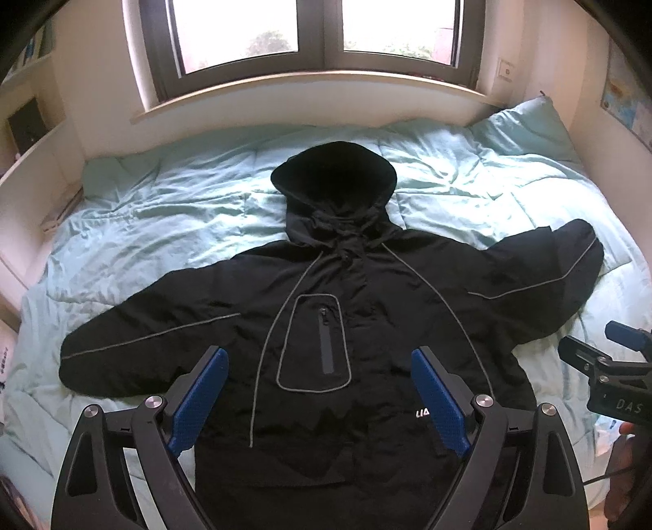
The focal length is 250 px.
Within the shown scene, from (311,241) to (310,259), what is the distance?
0.116 ft

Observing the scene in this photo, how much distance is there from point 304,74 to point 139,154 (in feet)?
2.162

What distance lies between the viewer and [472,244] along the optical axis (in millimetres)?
489

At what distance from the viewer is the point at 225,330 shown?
39.0 cm

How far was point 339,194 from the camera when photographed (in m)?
0.548

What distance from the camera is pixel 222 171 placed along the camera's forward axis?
0.631 meters

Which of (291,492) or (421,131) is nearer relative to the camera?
(291,492)

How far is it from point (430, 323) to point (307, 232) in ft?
0.947

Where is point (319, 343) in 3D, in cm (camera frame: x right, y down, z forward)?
(-0.3, 10.4, 38.7)

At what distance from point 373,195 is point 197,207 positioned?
0.419 metres

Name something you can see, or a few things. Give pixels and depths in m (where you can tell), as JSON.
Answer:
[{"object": "side ledge", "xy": [37, 171]}, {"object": "teal pillow", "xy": [526, 126]}, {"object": "window sill", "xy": [309, 75]}, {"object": "large black hooded jacket", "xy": [367, 310], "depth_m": 0.421}, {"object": "wrinkled light-teal duvet", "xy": [163, 228], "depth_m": 0.530}]

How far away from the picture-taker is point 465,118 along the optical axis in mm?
656

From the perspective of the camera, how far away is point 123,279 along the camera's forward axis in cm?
45.4

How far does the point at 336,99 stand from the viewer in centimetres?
64.1

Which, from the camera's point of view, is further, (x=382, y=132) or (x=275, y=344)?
(x=382, y=132)

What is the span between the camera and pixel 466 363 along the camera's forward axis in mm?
351

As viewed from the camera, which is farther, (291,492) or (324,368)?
(324,368)

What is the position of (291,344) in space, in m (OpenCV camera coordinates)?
(-0.046, 0.106, 0.385)
